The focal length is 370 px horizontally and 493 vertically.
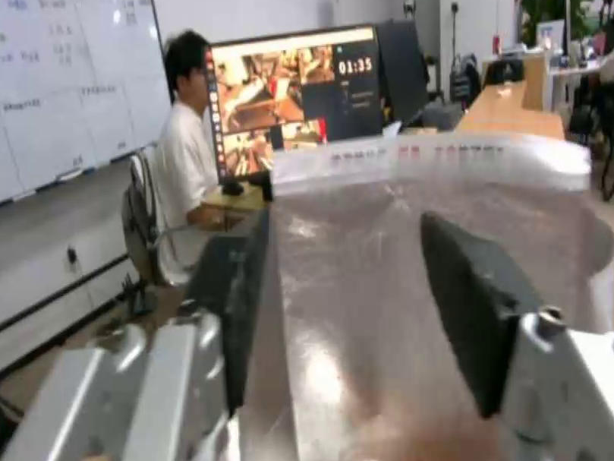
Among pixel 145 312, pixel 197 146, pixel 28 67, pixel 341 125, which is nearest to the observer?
pixel 341 125

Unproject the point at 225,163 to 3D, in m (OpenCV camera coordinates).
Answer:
(-0.290, -0.178, 1.328)

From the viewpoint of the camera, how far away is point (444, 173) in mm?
344

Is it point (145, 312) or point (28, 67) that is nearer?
point (28, 67)

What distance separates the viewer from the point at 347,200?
368 millimetres

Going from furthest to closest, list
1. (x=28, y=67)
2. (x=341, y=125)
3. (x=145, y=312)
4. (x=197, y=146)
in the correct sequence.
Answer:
(x=145, y=312)
(x=28, y=67)
(x=197, y=146)
(x=341, y=125)

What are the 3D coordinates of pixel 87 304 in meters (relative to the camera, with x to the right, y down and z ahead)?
(-1.565, 0.395, 2.656)

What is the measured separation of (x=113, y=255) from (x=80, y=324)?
427mm

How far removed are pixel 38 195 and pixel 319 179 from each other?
2.628 m

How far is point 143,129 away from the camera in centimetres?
281.7

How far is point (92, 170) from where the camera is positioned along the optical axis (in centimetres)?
249.7

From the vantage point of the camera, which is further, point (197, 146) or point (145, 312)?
point (145, 312)

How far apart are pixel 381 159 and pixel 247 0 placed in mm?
3607

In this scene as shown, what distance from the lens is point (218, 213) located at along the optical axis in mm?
1609

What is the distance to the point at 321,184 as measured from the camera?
1.218 ft

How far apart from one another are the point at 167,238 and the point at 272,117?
0.789 meters

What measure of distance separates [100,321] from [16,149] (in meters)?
1.019

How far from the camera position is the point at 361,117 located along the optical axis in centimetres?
139.0

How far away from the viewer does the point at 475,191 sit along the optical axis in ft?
1.073

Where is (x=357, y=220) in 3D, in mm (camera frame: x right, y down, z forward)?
(50, -7, 368)

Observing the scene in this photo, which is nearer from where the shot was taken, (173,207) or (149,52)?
(173,207)

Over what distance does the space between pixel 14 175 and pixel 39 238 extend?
372 millimetres

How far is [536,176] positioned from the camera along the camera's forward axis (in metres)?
0.290
